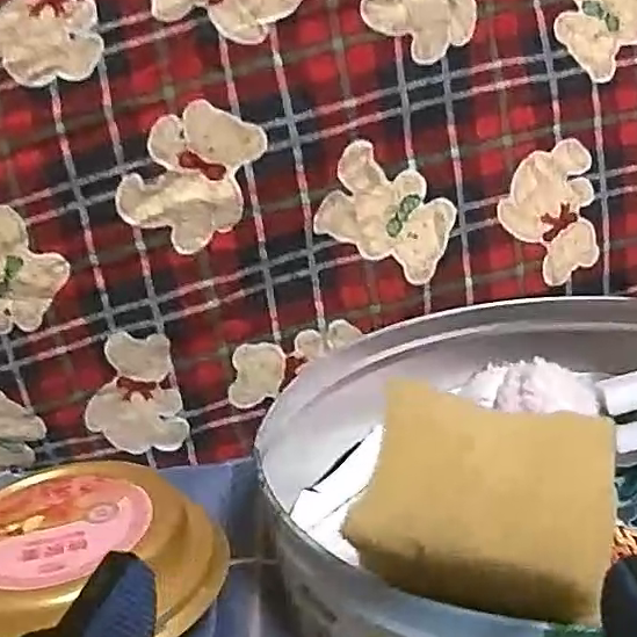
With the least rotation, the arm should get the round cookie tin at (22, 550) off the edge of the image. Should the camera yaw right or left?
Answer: Right
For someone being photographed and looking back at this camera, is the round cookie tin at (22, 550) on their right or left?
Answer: Right
